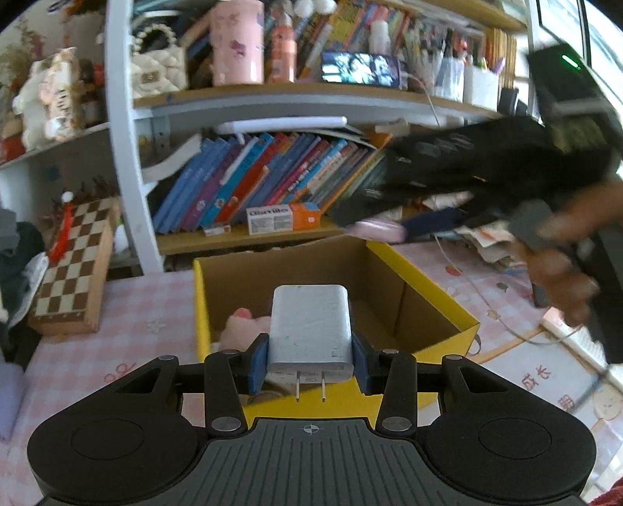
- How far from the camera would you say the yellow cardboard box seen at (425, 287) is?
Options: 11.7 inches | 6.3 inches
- 11.7 inches
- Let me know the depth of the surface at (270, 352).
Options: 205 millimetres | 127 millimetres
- 127 millimetres
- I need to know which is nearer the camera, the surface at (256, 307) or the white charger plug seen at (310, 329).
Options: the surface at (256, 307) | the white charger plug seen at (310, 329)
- the white charger plug seen at (310, 329)
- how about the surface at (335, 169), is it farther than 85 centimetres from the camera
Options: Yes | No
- No
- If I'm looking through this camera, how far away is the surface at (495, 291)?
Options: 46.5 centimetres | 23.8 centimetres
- 46.5 centimetres
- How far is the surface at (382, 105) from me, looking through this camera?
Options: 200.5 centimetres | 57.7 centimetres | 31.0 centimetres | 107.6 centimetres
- 57.7 centimetres
